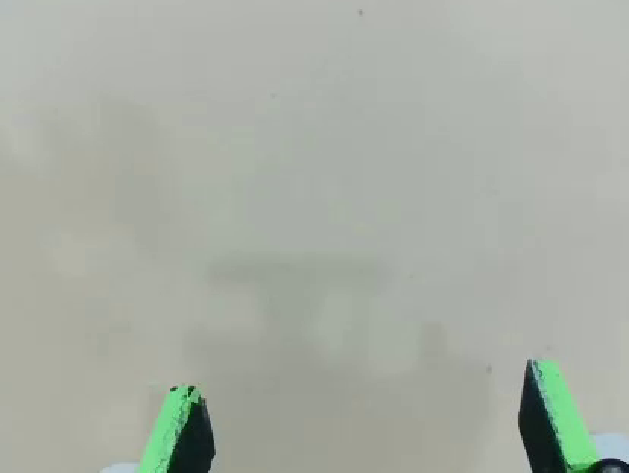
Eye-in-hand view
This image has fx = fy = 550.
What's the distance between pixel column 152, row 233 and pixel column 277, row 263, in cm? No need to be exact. approx. 6 cm
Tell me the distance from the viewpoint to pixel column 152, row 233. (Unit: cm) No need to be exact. approx. 25 cm
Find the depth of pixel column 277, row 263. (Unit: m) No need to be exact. approx. 0.26 m
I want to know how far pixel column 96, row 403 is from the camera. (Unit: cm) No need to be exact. approx. 24 cm
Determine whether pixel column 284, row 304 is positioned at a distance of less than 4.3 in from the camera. no
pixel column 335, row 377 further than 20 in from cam no
